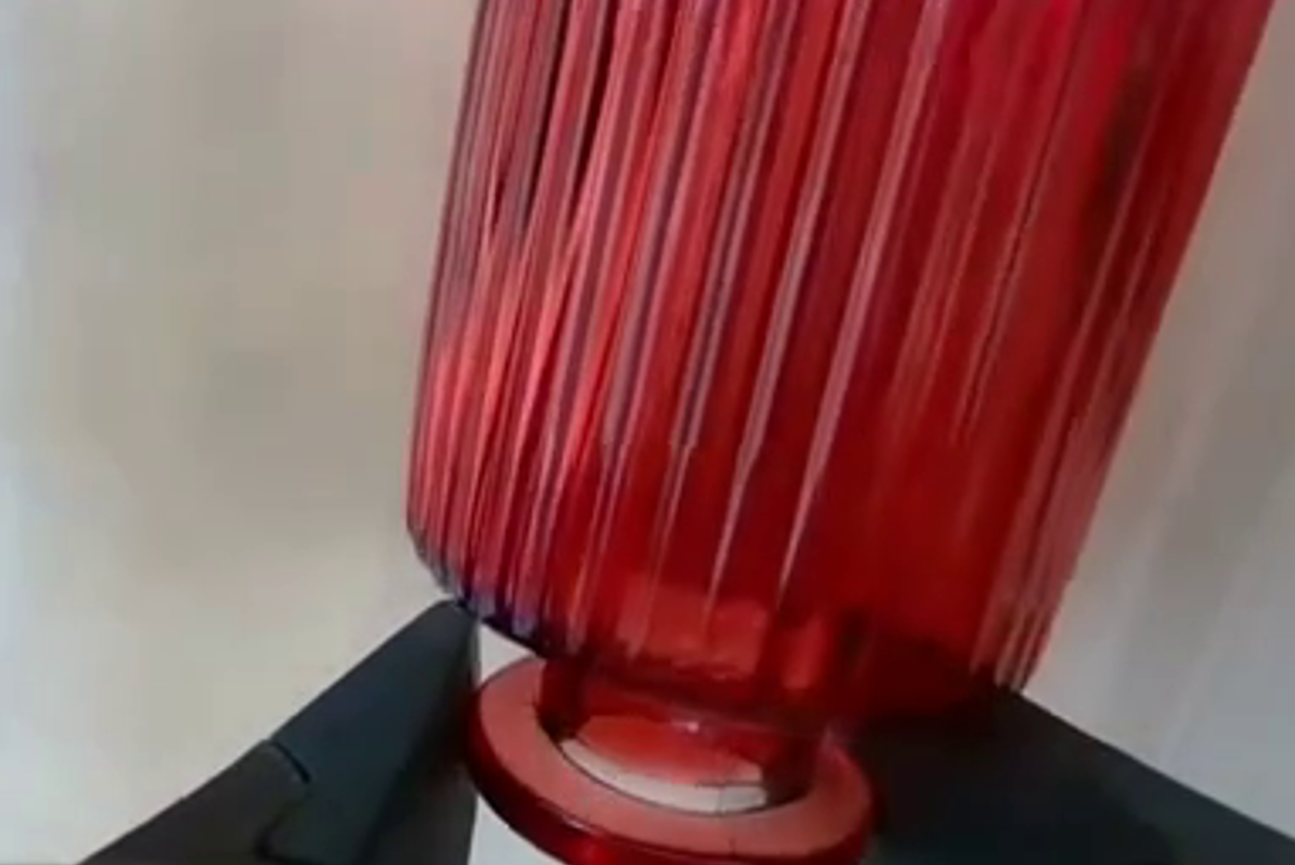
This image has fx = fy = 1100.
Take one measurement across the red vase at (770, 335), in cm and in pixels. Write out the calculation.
Real span ~ 5.2 cm
Edge pixels: (433, 277), (1132, 399)
Span in the image = sqrt((1132 - 433)**2 + (399 - 277)**2) = 710 px
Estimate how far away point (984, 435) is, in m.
0.072
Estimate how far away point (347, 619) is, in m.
0.125
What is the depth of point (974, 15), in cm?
6.4
